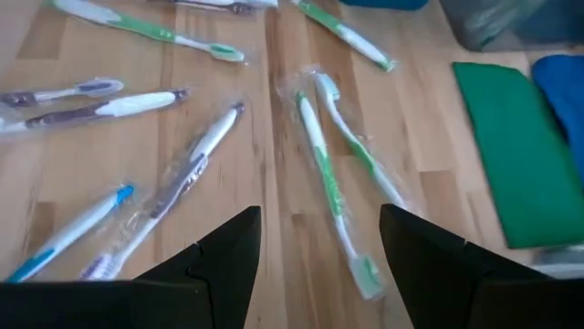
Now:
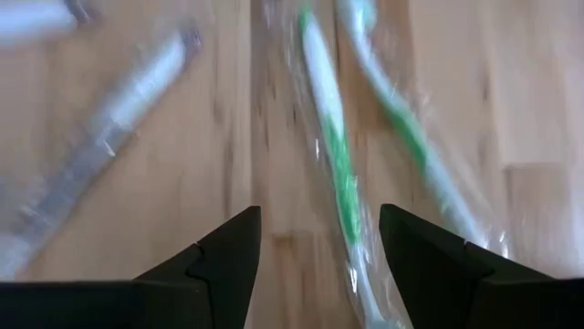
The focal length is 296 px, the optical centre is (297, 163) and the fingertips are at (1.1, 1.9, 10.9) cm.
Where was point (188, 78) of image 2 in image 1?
[237, 129]
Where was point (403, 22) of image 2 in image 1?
[355, 97]
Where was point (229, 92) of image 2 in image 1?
[261, 136]
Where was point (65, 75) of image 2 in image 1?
[169, 129]
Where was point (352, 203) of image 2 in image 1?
[335, 194]
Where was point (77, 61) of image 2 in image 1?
[175, 121]
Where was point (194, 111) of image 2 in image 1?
[242, 148]
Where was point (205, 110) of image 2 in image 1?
[248, 146]
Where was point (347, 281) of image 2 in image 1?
[337, 240]
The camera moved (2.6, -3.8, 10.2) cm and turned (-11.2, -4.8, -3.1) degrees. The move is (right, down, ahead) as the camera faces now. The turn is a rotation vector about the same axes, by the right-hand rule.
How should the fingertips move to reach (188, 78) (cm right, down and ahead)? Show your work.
Same point in image 1: (237, 129)
Lens distortion: small
With the camera's turn undone = (237, 129) rotated by (11.2, 4.8, 3.1) degrees = (264, 66)
Disparity in x = 264 - 188 = 76 px
Pixels from centre = 264 - 297 = -33 px
Depth = (focal length * move right - pixels from centre * move ahead) / disparity = (296 * 2.6 - (-33) * 10.2) / 76 = (769.6 - (-336.6)) / 76 = 1106.2 / 76 = 14.6 cm
Right of the camera = (x - centre x) * depth / focal length = (188 - 297) * 14.6 / 296 = -5.4 cm
Down from the camera = (y - centre y) * depth / focal length = (78 - 163) * 14.6 / 296 = -4.2 cm
Offset = (right, down, depth) - fingertips = (-5.4, -4.2, 14.6) - (1.1, 1.9, 10.9) = (-6.5, -6.1, 3.7) cm
Between the fingers? no
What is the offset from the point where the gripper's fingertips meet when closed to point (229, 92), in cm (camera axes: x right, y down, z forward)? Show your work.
Same point in image 1: (261, 136)
Lens distortion: small
With the camera's turn undone = (261, 136) rotated by (11.2, 4.8, 3.1) degrees = (288, 75)
Disparity in x = 288 - 229 = 59 px
Pixels from centre = 288 - 297 = -9 px
Depth = (focal length * move right - pixels from centre * move ahead) / disparity = (296 * 2.6 - (-9) * 10.2) / 59 = (769.6 - (-91.8)) / 59 = 861.4 / 59 = 14.6 cm
Right of the camera = (x - centre x) * depth / focal length = (229 - 297) * 14.6 / 296 = -3.4 cm
Down from the camera = (y - centre y) * depth / focal length = (92 - 163) * 14.6 / 296 = -3.5 cm
Offset = (right, down, depth) - fingertips = (-3.4, -3.5, 14.6) - (1.1, 1.9, 10.9) = (-4.5, -5.4, 3.7) cm
Between the fingers? no
